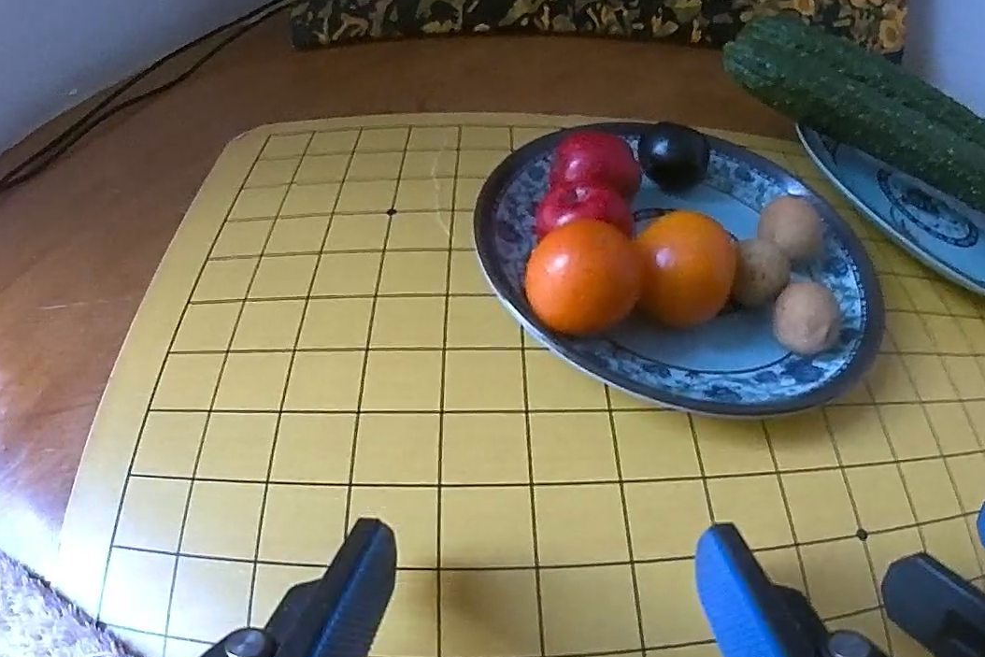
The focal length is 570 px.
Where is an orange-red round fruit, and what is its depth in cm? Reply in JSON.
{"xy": [584, 268], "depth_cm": 14.1}
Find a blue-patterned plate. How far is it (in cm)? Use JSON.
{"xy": [724, 365], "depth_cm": 16.8}
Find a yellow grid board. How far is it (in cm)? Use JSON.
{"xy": [320, 365], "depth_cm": 16.1}
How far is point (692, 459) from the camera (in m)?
0.153
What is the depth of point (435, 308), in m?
0.177
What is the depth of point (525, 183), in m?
0.204
